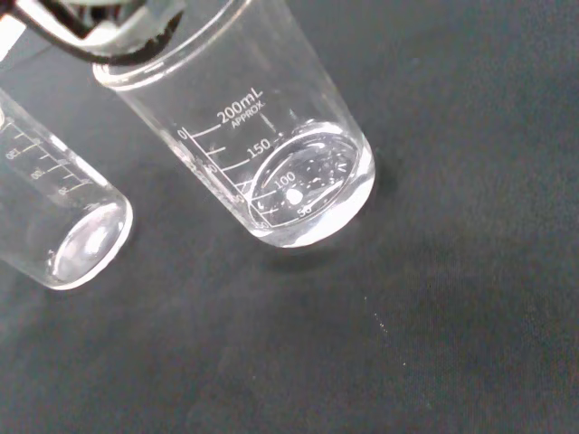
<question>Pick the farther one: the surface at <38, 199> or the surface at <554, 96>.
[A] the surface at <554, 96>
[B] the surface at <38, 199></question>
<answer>[B]</answer>
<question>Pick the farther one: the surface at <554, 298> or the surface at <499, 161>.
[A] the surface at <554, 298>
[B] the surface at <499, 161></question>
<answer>[B]</answer>
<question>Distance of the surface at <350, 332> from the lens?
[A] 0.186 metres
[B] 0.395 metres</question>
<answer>[A]</answer>
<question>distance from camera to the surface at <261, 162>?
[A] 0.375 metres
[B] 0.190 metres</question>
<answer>[B]</answer>
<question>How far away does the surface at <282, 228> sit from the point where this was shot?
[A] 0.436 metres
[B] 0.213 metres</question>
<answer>[B]</answer>
